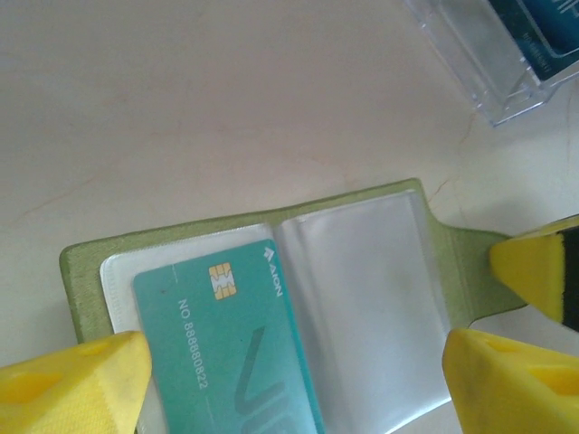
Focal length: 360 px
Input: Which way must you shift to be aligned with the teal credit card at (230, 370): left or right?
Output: My answer: left.
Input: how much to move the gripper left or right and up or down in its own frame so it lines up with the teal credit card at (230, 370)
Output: It's 0.8 inches left and 1.0 inches down.
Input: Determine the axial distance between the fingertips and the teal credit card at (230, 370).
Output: 0.6 inches or so.
